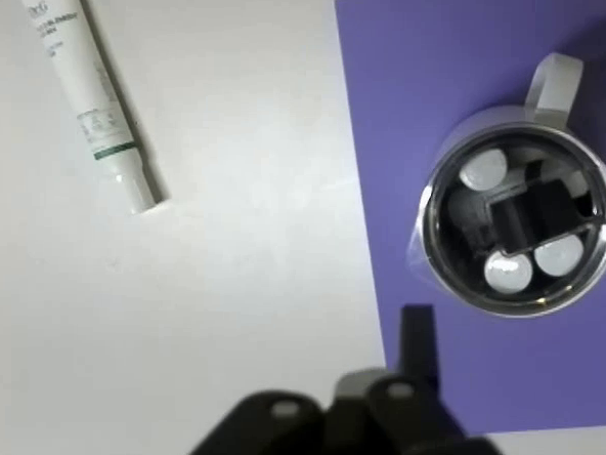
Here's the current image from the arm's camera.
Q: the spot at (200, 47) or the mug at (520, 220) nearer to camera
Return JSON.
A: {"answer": "mug at (520, 220)"}
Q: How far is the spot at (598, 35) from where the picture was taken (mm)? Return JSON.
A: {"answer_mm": 373}
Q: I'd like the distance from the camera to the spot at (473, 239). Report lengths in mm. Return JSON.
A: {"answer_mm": 320}
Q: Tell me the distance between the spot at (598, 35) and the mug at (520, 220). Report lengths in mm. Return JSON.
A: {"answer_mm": 127}
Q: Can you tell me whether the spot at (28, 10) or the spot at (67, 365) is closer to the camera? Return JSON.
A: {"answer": "spot at (28, 10)"}
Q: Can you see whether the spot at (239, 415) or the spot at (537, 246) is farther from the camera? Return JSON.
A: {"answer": "spot at (537, 246)"}
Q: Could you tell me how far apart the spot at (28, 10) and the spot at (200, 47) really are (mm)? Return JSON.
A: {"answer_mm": 90}
